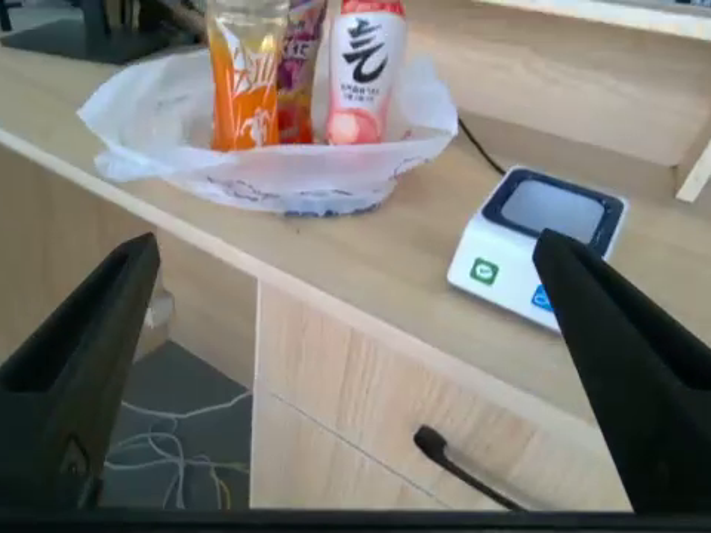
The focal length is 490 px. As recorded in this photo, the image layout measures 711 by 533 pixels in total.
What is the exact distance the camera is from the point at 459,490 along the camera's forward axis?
1.265 feet

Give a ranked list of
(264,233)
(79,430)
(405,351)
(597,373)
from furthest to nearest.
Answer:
(264,233)
(405,351)
(597,373)
(79,430)

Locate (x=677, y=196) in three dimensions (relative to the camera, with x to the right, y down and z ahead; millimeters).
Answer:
(364, -80, 583)

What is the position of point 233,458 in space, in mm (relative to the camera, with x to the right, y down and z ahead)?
(-316, 492, 1223)

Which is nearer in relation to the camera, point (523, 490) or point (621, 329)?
point (621, 329)

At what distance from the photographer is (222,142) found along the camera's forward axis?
1.460 ft

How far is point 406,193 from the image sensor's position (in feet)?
1.696

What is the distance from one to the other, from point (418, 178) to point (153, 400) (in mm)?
1119

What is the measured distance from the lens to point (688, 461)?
3.06 inches

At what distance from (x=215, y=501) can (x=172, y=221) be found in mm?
945

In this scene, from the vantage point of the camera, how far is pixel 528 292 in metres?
0.351

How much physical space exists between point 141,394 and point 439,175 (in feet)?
3.790

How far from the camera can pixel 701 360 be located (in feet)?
0.291

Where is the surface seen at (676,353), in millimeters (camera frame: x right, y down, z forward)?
(57, 16, 92)

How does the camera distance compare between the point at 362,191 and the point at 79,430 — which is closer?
the point at 79,430

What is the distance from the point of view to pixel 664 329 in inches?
3.74

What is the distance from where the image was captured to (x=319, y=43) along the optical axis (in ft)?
1.551

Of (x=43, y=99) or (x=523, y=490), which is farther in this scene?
(x=43, y=99)

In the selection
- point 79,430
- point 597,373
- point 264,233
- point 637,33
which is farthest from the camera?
point 637,33

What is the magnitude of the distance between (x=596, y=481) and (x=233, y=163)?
348 millimetres

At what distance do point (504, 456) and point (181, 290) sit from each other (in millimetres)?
1161

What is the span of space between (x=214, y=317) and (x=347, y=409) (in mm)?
963

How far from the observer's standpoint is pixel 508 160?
0.620m
